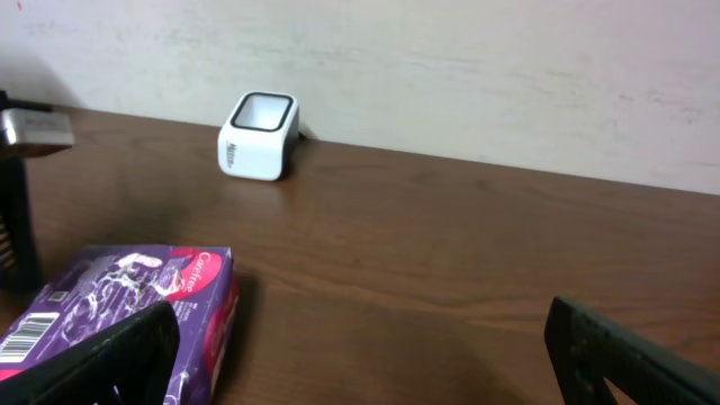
To push the purple pack off the farther of the photo's left and right edges, which side of it do I poke, right or left? -> left
Do you agree or disagree: the gripper isn't to the right of the white barcode scanner in the wrist camera image. -> disagree
One statement says the purple pack is right of the image centre; another says it is left. Which should be accepted, the first or the second? -> the second
Someone ordered these by distance from the lens, farthest first: the white barcode scanner, then the purple pack. Is that wrong or correct? -> correct
Taking the top-left corner as the origin, which would have the maximum y pixel coordinate, the white barcode scanner or the purple pack? -> the purple pack
With fake shallow focus locked on the nearest part of the scene, which of the white barcode scanner or the purple pack would look crisper? -> the purple pack
